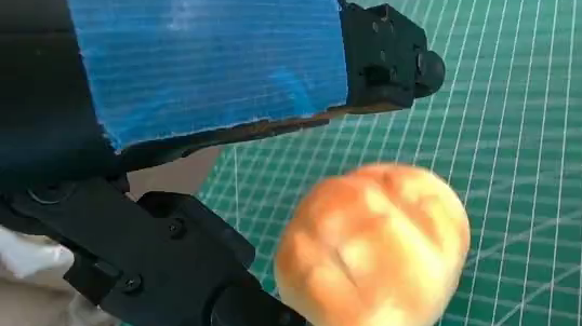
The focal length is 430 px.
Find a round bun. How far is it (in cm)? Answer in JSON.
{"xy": [373, 258], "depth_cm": 14.1}
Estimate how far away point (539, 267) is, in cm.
16.9
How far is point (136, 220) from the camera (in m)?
0.075
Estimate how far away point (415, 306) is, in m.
0.140
